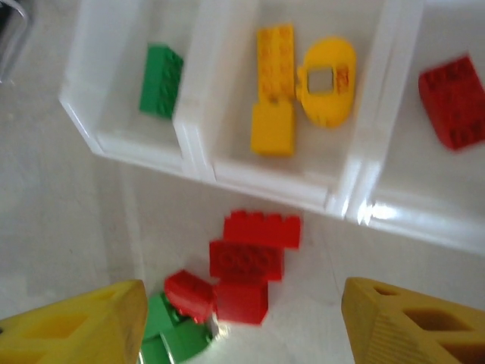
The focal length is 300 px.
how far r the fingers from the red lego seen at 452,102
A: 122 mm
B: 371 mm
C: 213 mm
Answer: C
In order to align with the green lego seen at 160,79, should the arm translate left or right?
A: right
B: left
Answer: B
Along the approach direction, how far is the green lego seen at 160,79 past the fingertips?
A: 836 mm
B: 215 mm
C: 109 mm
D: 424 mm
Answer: B
